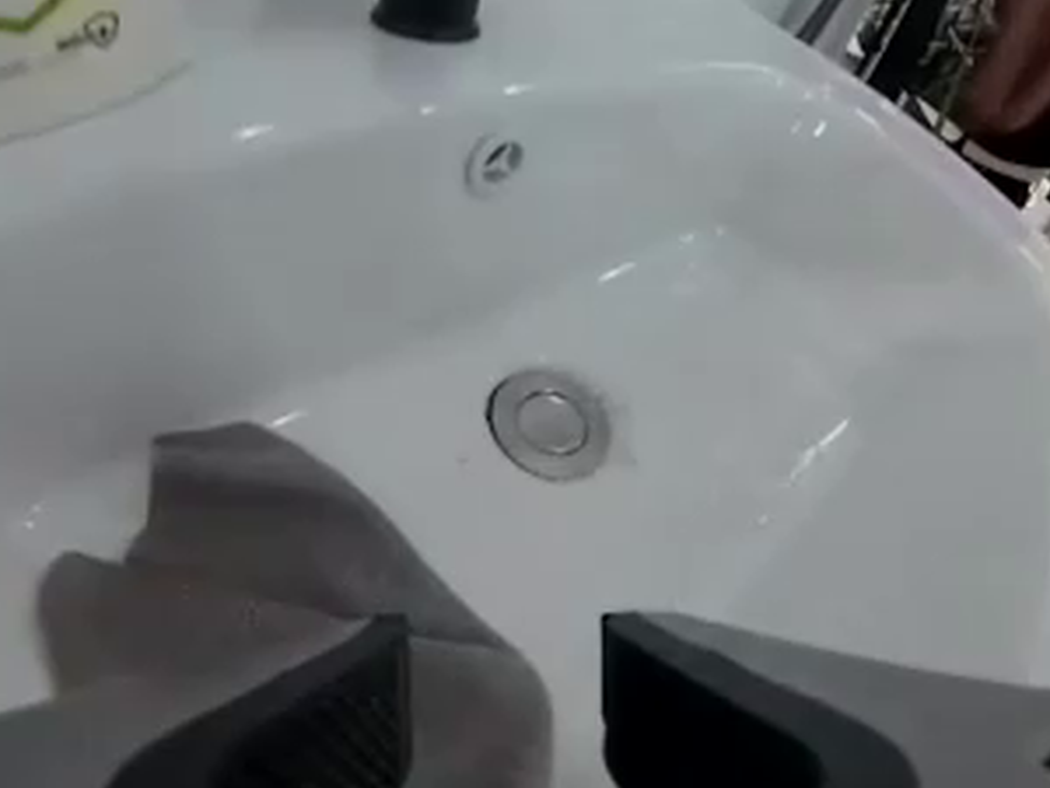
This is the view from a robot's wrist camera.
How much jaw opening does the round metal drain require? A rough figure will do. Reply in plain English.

It measures about 6 cm.

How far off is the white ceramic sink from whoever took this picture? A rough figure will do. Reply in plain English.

Around 30 cm.

